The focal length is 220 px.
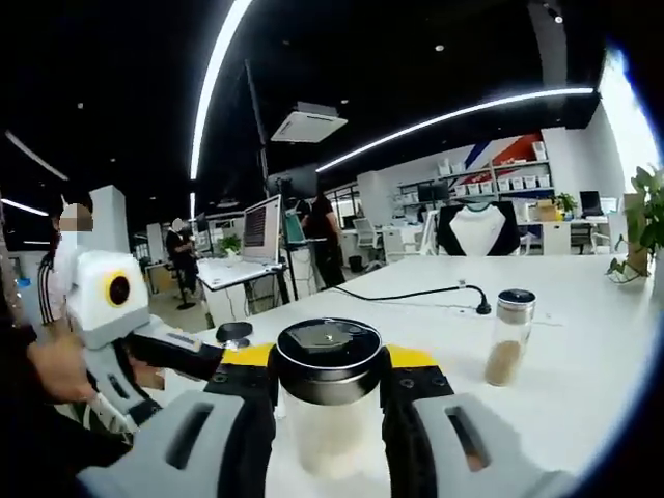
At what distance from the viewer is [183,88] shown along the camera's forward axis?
161.7cm

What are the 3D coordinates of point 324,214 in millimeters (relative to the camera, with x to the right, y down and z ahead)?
(-47, -350, 2216)

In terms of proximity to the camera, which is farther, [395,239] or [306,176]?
[395,239]

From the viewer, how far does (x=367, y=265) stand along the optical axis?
411.4 centimetres

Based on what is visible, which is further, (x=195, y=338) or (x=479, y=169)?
(x=479, y=169)

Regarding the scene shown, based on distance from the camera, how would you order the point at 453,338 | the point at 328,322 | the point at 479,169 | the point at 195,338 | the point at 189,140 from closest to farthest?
the point at 328,322, the point at 195,338, the point at 453,338, the point at 189,140, the point at 479,169

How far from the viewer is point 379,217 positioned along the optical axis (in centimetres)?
592.9

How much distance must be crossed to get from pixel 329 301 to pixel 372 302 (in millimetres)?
143

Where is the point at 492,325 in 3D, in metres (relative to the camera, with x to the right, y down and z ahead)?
(0.323, 0.152, 0.323)

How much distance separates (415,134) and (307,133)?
9.113 feet

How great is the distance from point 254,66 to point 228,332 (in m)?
2.67

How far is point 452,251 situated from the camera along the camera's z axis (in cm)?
102.3

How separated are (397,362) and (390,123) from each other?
4464mm

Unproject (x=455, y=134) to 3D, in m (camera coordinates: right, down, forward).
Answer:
(3.030, -2.722, 4.048)

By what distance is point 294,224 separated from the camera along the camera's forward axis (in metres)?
1.97

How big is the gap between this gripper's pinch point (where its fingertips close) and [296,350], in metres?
0.04

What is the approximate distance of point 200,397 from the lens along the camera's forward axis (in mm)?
49

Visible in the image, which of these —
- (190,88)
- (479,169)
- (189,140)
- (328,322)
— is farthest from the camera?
(479,169)

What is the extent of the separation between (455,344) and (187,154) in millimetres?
4525

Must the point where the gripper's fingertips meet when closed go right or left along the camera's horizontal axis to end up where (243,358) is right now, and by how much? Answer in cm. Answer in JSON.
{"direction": "left", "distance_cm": 5.0}

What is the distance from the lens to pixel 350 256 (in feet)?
14.39

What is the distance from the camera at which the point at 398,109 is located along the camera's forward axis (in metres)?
3.10

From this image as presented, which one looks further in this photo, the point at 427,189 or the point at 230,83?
the point at 427,189

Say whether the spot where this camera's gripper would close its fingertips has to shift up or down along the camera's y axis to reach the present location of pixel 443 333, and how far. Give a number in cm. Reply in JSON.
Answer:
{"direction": "down", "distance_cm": 10.9}

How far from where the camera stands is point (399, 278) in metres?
0.79

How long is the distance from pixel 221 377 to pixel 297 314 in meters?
0.54

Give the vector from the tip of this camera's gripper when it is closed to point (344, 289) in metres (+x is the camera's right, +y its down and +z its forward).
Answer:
(0.042, 0.082, 0.588)
